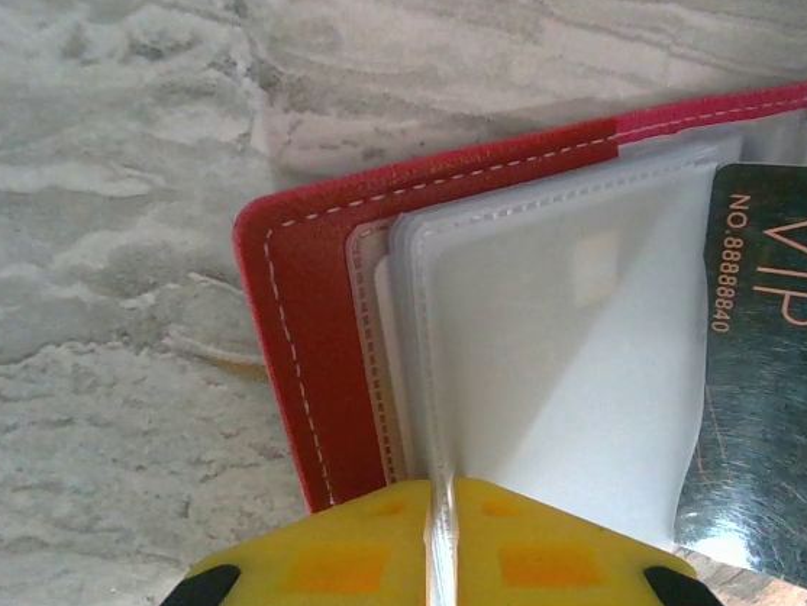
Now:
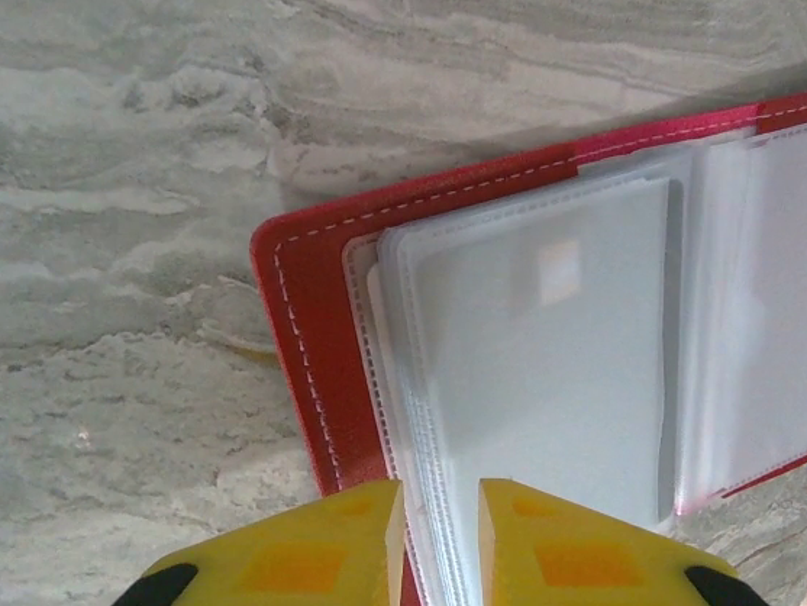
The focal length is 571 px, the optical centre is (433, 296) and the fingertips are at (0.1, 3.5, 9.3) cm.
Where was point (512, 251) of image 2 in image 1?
[543, 244]
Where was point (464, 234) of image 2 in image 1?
[490, 222]
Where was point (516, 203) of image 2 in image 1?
[549, 188]
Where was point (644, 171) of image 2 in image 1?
[692, 156]
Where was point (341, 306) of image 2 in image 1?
[342, 305]
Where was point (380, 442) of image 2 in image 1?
[381, 461]
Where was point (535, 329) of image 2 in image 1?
[563, 332]
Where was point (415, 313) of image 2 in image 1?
[427, 317]
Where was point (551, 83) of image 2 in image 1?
[589, 48]
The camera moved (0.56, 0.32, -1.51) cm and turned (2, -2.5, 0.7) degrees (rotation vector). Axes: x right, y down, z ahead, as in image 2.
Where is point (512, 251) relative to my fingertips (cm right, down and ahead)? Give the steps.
Match in image 1: (543, 244)
Lens distortion: small
With the camera's turn undone = (543, 244) rotated by (-2, 2.5, -0.7) degrees = (568, 262)
Parallax in x = 568 − 512 = 56 px
Pixels from centre = 568 − 433 = 135 px
Depth = (focal length × move right − pixels from centre × move ahead) ÷ parallax = (571 × 0.56 − 135 × (-1.51)) ÷ 56 = (319.76 − (-203.85)) ÷ 56 = 523.61 ÷ 56 = 9.4 cm
Right of the camera = (x − centre x) × depth ÷ focal length = (512 − 433) × 9.4 ÷ 571 = 1.3 cm
Down from the camera = (y − centre y) × depth ÷ focal length = (251 − 296) × 9.4 ÷ 571 = -0.7 cm
From the fingertips = (right, down, depth) − fingertips = (1.3, -0.7, 9.4) − (0.1, 3.5, 9.3) = (1.2, -4.2, 0.1) cm
Between the fingers? no
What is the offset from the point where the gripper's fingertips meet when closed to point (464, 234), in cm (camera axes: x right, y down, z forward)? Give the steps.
Match in image 1: (490, 222)
Lens distortion: small
With the camera's turn undone = (490, 222) rotated by (-2, 2.5, -0.7) degrees = (514, 241)
Parallax in x = 514 − 464 = 50 px
Pixels from centre = 514 − 433 = 81 px
Depth = (focal length × move right − pixels from centre × move ahead) ÷ parallax = (571 × 0.56 − 81 × (-1.51)) ÷ 50 = (319.76 − (-122.31)) ÷ 50 = 442.07 ÷ 50 = 8.8 cm
Right of the camera = (x − centre x) × depth ÷ focal length = (464 − 433) × 8.8 ÷ 571 = 0.5 cm
Down from the camera = (y − centre y) × depth ÷ focal length = (234 − 296) × 8.8 ÷ 571 = -1.0 cm
From the fingertips = (right, down, depth) − fingertips = (0.5, -1.0, 8.8) − (0.1, 3.5, 9.3) = (0.4, -4.5, -0.5) cm
Between the fingers? no
